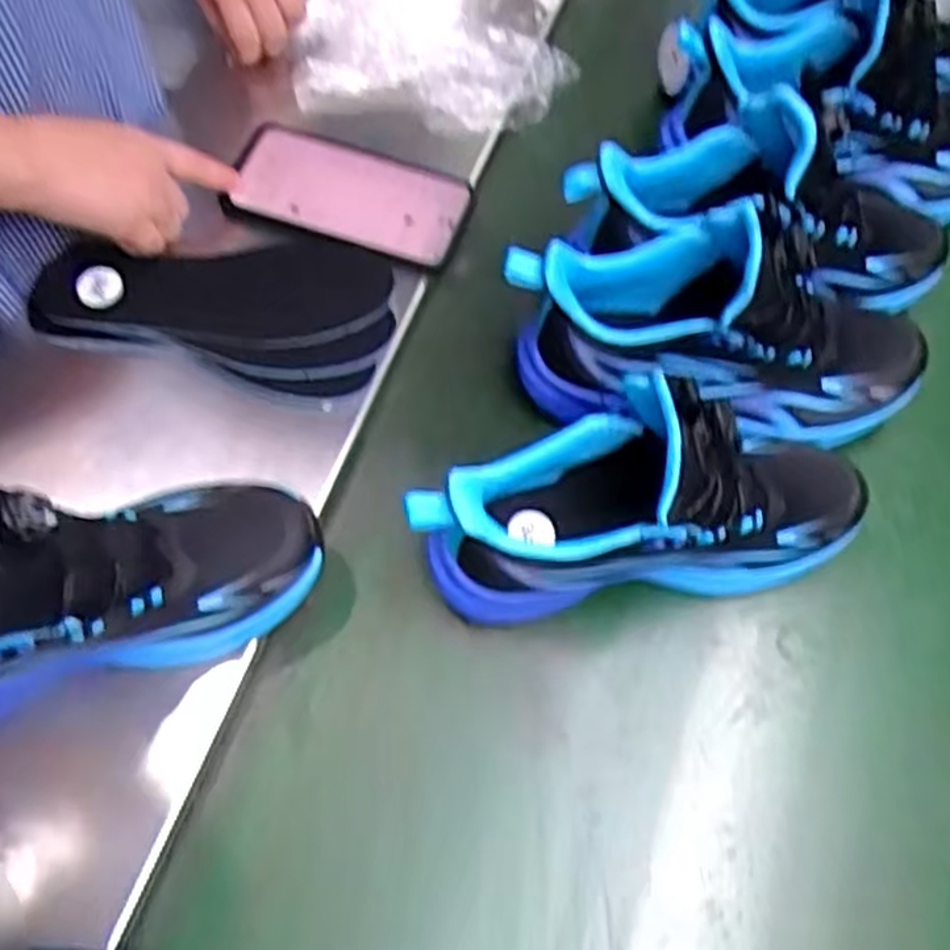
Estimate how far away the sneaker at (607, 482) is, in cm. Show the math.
Edge pixels: (407, 523), (854, 464)
True size across the line of sight ≈ 24.6 cm
Apparent size = √((854 − 407)² + (523 − 464)²) = 451 px
Focal length ≈ 920 px
Distance from the camera = focal length × true size / apparent size = 920 × 24.6 / 451 = 50.2 cm
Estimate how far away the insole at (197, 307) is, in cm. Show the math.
Edge pixels: (48, 263), (390, 340)
True size across the line of sight ≈ 22.7 cm
Apparent size = √((390 − 48)² + (340 − 263)²) = 351 px
Distance from the camera = focal length × true size / apparent size = 920 × 22.7 / 351 = 59.5 cm
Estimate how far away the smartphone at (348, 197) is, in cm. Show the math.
Edge pixels: (238, 158), (462, 229)
True size across the line of sight ≈ 16.3 cm
Apparent size = √((462 − 238)² + (229 − 158)²) = 235 px
Distance from the camera = focal length × true size / apparent size = 920 × 16.3 / 235 = 63.8 cm
